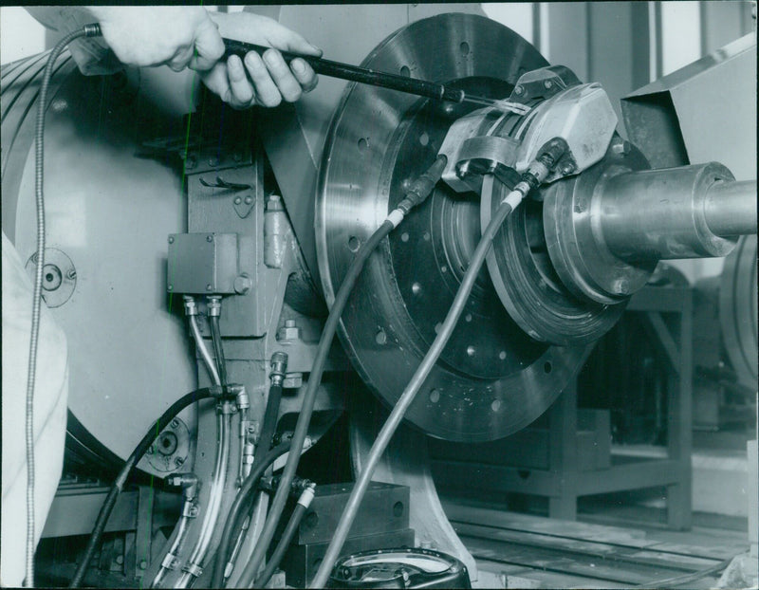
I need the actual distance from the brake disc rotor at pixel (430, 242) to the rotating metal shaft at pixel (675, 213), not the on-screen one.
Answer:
0.29 m
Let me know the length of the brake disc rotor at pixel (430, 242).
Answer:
0.48 m
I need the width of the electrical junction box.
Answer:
0.09 m
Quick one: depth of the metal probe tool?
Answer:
1.50 m
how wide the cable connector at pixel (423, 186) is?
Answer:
0.02 m
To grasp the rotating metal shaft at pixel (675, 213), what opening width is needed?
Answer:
0.10 m
